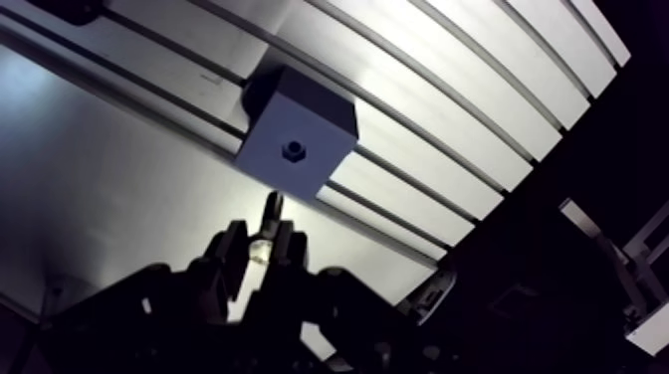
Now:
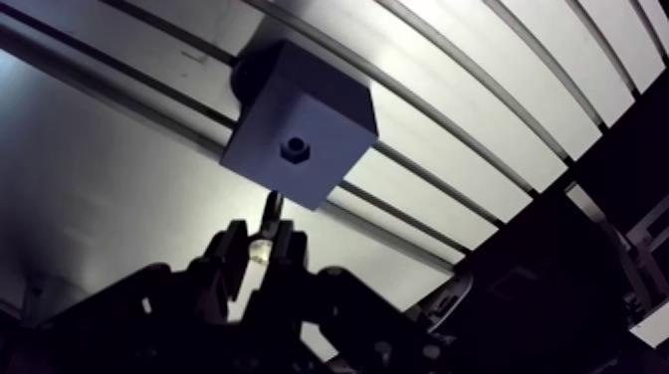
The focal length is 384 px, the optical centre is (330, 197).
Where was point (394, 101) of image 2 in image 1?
[375, 114]
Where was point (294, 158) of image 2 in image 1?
[293, 158]
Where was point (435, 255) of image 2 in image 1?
[420, 251]
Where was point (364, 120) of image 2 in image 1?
[348, 126]
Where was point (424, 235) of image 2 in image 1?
[408, 232]
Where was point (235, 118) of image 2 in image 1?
[244, 130]
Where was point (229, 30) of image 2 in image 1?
[240, 57]
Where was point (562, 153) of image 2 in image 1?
[528, 156]
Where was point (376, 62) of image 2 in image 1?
[359, 82]
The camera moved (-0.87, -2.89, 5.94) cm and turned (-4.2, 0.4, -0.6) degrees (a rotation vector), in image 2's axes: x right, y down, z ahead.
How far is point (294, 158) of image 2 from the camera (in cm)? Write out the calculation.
Same point in image 1: (293, 158)
Lens distortion: small
Corrected for the turn = (293, 158) rotated by (4.2, -0.4, 0.6) degrees = (290, 129)
Parallax in y = 129 - 158 = -29 px
Pixels from centre = 129 - 197 = -68 px
Depth = (focal length × move down - pixels from centre × move ahead) / parallax = (384 × (-2.89) - (-68) × 5.94) / (-29) = (-1109.76 - (-403.92)) / (-29) = -705.84 / (-29) = 24.3 cm
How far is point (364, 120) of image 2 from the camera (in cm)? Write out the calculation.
Same point in image 1: (348, 126)
Lens distortion: small
Corrected for the turn = (348, 126) rotated by (4.2, -0.4, 0.6) degrees = (346, 97)
Parallax in y = 97 - 120 = -23 px
Pixels from centre = 97 - 197 = -100 px
Depth = (focal length × move down - pixels from centre × move ahead) / parallax = (384 × (-2.89) - (-100) × 5.94) / (-23) = (-1109.76 - (-594)) / (-23) = -515.76 / (-23) = 22.4 cm
